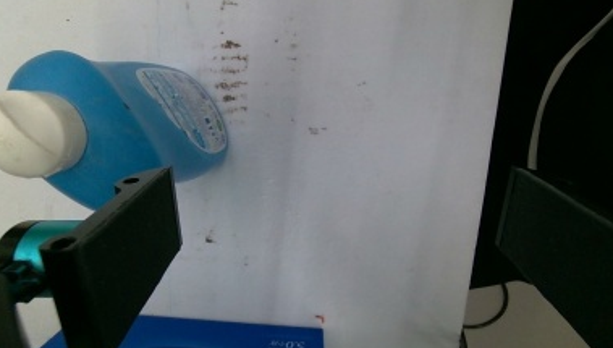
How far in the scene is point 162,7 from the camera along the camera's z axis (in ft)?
0.987

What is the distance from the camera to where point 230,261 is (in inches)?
13.42

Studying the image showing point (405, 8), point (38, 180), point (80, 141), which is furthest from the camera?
point (38, 180)

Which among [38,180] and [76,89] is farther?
[38,180]

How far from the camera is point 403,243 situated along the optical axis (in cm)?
33.8

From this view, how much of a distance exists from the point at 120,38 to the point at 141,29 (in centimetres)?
2.0

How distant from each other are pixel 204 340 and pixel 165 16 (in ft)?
0.968

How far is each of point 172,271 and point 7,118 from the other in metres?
0.253

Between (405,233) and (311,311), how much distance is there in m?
0.121

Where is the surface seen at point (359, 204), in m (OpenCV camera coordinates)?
(0.051, 0.029, 0.331)

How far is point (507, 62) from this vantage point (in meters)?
0.327

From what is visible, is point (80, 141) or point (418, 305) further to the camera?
point (418, 305)

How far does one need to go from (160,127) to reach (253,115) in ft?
0.458

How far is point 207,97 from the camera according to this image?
0.304 m

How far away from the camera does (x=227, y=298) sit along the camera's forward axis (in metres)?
0.348

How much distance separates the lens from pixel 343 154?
323mm

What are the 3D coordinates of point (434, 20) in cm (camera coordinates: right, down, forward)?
(11.2, -13.4, 30.3)

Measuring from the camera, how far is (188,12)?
0.302m

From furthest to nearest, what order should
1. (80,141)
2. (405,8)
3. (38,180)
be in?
(38,180) → (405,8) → (80,141)

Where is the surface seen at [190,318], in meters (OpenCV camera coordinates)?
(-0.117, 0.145, 0.352)

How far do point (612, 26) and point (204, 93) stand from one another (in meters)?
0.374

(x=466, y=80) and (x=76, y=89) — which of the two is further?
(x=466, y=80)

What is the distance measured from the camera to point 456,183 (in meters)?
0.328
